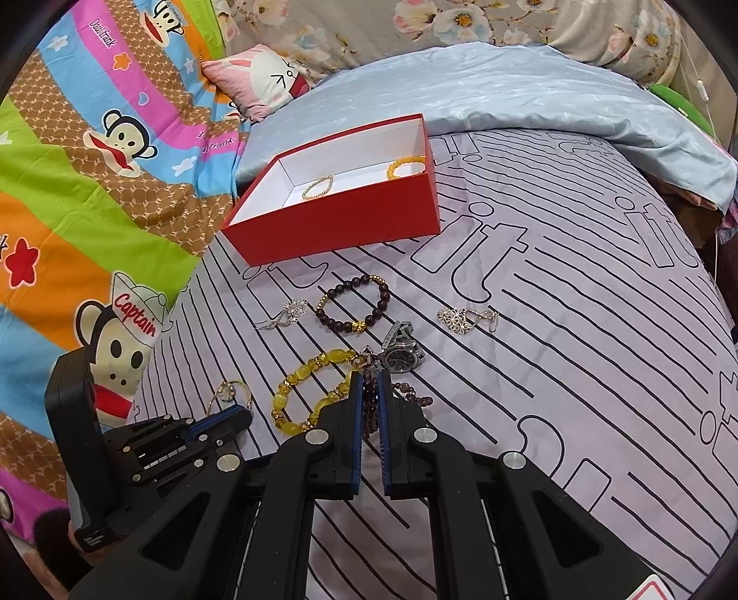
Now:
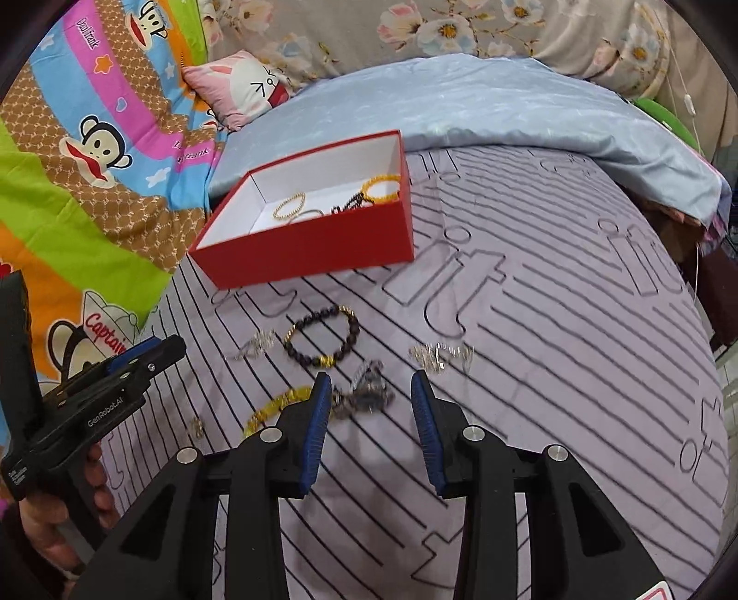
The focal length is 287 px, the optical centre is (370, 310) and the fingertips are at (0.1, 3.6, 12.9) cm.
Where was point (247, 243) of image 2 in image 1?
[279, 218]
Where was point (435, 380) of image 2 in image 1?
[463, 341]
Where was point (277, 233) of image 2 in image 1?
[308, 207]
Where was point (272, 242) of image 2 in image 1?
[303, 216]
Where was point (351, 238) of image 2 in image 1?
[380, 211]
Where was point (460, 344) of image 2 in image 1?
[486, 308]
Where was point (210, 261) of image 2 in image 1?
[241, 238]
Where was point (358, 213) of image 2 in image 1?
[386, 186]
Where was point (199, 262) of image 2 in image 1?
[231, 238]
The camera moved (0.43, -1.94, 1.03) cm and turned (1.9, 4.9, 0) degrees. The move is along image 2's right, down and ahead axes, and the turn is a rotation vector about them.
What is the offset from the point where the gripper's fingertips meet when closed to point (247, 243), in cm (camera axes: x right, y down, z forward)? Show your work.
Match in image 1: (279, 218)
Lens distortion: too large to triangulate
Estimated depth ≈ 24.1 cm
Right of the camera ≈ -11.3 cm
Down from the camera ≈ -6.1 cm
From the fingertips = (right, down, depth) − fingertips = (-11.3, -6.1, 24.1) − (0.1, 3.6, 12.9) = (-11.4, -9.7, 11.2) cm
Would closing now pinch that exact spot? no
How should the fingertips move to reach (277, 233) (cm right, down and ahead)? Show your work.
Match in image 1: (308, 207)
Lens distortion: too large to triangulate
Estimated depth ≈ 22.9 cm
Right of the camera ≈ -7.9 cm
Down from the camera ≈ -6.6 cm
From the fingertips = (right, down, depth) − fingertips = (-7.9, -6.6, 22.9) − (0.1, 3.6, 12.9) = (-8.0, -10.2, 10.0) cm
Would closing now pinch that exact spot? no
